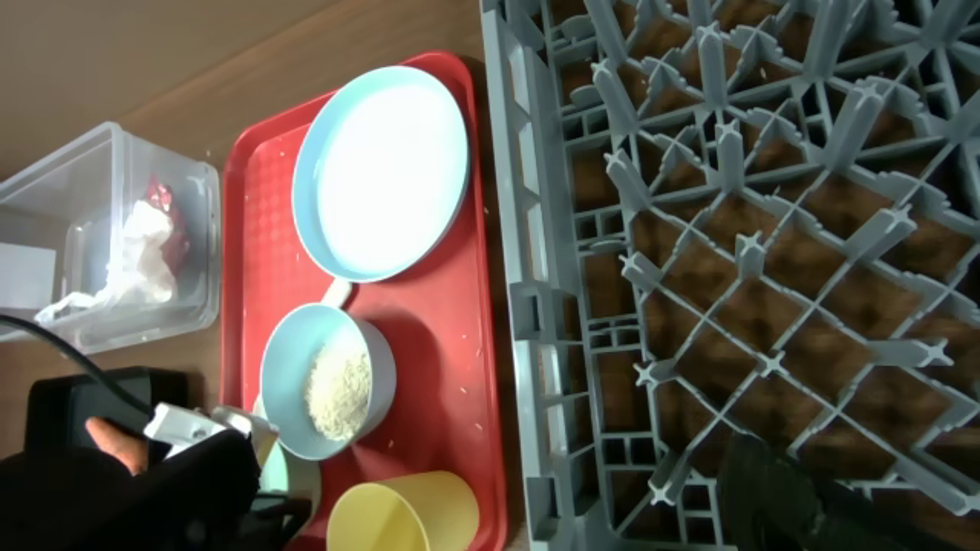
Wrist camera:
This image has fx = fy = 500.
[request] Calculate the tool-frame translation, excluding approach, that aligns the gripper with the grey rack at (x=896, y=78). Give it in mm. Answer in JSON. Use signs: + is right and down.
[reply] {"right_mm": 218, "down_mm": -57}
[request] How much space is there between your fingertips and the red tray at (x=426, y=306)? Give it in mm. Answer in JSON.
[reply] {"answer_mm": 305}
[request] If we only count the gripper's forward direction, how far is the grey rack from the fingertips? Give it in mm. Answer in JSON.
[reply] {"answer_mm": 212}
